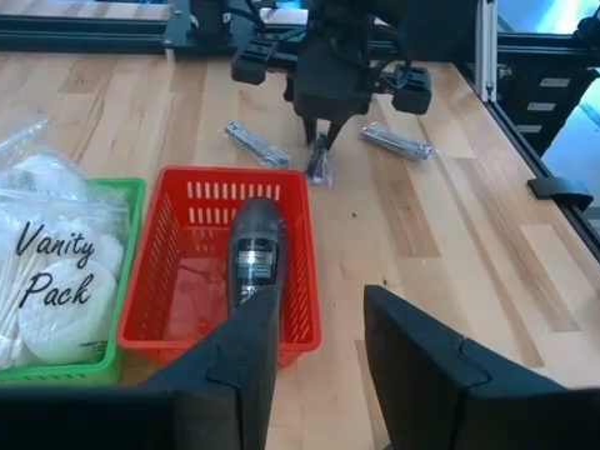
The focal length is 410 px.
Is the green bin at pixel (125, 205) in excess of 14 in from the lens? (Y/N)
N

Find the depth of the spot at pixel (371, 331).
around 3.8 in

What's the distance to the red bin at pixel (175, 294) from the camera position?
around 12.0 in

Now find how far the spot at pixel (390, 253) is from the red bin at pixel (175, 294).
around 7.1 in

